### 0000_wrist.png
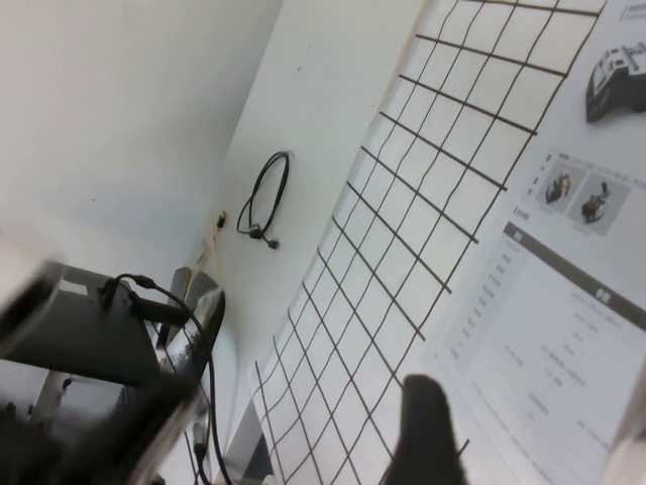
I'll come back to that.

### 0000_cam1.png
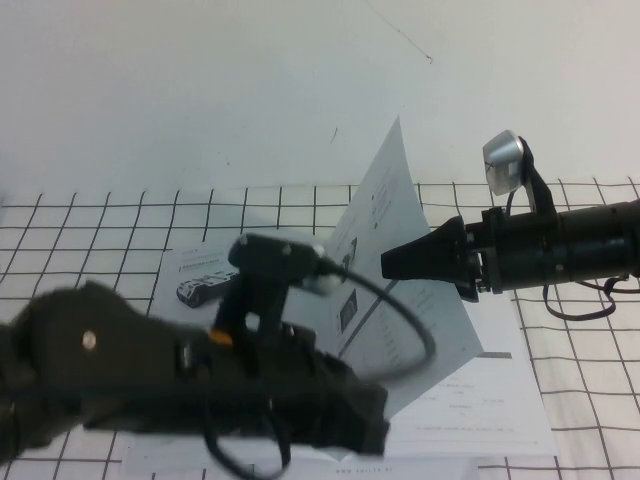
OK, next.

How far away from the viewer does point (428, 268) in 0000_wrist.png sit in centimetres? 48.5 cm
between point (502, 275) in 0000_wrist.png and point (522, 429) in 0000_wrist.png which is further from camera point (502, 275) in 0000_wrist.png
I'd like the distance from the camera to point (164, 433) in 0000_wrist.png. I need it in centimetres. 23.7 cm
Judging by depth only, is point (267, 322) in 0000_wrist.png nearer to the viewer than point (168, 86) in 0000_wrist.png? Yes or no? yes
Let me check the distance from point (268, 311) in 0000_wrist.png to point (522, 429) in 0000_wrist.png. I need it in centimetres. 44.9 cm
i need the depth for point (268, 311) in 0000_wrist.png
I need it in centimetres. 74.8 cm
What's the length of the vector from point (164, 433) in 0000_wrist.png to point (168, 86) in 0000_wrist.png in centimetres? 105.1 cm
